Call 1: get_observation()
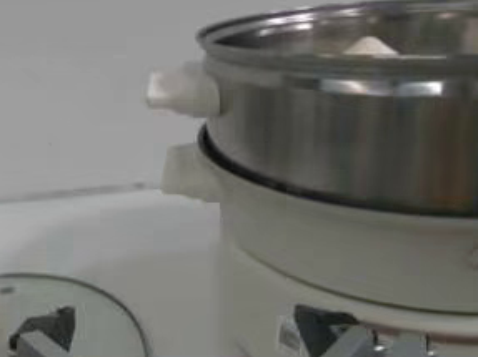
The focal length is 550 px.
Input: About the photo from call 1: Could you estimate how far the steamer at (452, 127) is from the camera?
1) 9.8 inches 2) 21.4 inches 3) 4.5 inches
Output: 1
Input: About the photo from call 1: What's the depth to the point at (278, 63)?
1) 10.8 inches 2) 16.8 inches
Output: 1
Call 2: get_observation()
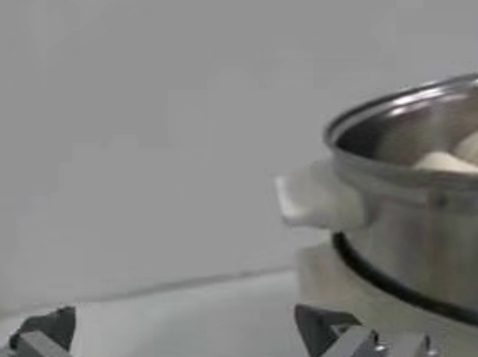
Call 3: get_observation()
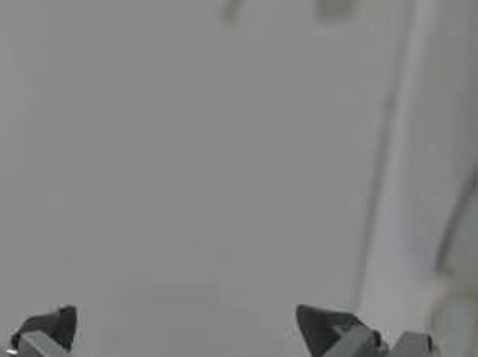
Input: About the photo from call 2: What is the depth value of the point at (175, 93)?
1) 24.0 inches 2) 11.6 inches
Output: 1
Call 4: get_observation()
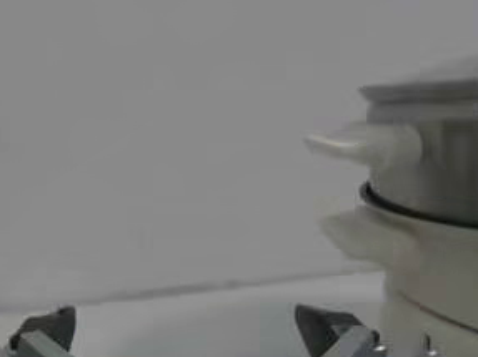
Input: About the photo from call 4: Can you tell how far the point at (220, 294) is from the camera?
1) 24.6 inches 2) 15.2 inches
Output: 1
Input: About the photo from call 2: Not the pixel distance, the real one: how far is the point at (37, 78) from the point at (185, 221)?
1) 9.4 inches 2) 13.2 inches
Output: 1
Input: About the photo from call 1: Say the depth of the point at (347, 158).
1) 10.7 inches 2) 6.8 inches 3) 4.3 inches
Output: 1
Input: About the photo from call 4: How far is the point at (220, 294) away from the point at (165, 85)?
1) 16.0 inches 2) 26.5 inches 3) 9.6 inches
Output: 3
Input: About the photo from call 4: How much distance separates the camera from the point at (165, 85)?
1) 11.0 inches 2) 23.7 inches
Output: 2
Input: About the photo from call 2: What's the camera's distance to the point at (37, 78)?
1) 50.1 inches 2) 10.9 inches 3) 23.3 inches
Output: 3
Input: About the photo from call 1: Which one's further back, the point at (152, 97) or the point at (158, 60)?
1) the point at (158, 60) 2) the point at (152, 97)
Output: 1
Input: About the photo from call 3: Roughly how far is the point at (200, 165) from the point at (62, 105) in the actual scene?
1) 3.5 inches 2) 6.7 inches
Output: 2
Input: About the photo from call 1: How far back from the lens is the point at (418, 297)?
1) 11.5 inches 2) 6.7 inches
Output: 1
